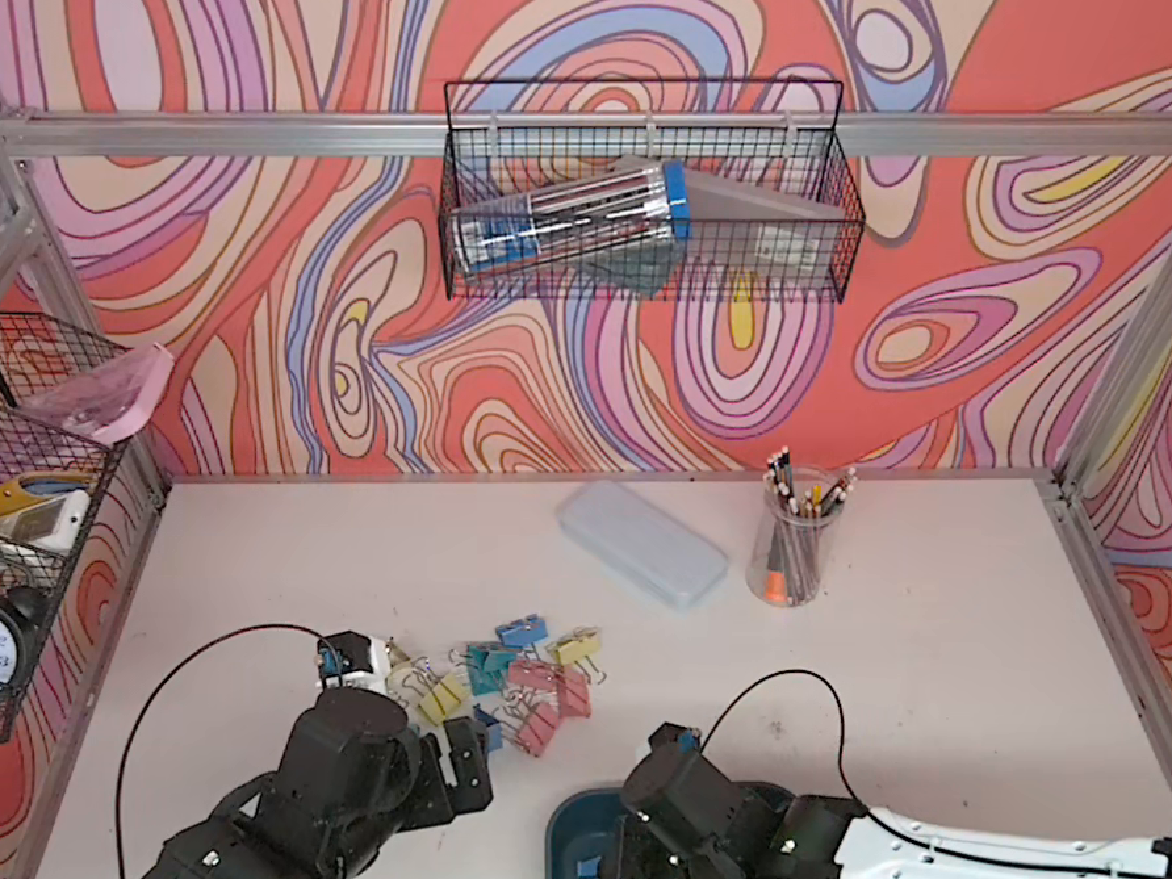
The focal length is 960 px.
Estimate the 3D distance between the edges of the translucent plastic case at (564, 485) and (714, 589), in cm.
23.7
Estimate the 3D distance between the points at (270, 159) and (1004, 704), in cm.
94.0
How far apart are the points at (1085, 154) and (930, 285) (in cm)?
18.6
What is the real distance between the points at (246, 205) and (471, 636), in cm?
50.4
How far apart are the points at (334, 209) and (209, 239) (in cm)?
14.0
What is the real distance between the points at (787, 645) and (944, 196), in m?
0.496
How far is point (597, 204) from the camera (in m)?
0.818
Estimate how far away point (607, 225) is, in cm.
80.2
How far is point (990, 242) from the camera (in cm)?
103.2
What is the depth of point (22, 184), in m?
0.924
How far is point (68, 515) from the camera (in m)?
0.744
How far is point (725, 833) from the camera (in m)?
0.641
